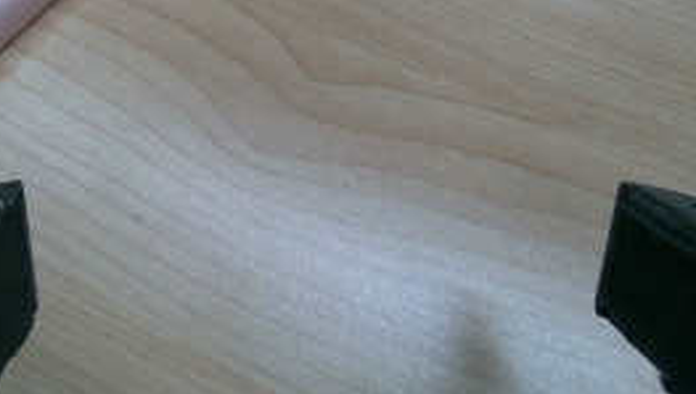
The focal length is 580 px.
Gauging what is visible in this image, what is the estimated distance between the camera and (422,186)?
0.469ft

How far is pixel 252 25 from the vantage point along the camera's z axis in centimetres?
15.5

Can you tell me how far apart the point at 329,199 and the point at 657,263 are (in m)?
0.073

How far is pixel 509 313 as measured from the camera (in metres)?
0.134

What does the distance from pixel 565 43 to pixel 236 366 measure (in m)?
0.119

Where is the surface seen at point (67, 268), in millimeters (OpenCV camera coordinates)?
(-65, 17, 126)

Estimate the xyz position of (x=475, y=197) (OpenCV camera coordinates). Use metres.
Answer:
(0.030, 0.000, 0.143)

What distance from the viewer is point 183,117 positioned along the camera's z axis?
14.2 centimetres

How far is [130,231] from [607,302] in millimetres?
97

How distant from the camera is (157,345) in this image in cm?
12.3

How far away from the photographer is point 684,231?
3.09 inches

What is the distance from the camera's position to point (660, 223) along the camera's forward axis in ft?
0.266

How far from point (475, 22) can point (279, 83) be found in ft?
0.187

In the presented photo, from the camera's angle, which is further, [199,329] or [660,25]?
[660,25]

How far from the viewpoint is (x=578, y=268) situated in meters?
0.140

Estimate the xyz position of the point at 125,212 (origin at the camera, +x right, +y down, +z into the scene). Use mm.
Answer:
(-53, 4, 132)

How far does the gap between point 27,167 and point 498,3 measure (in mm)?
134

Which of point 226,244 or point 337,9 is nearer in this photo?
point 226,244

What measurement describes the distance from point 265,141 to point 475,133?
2.06 inches

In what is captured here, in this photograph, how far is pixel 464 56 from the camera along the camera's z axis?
158mm
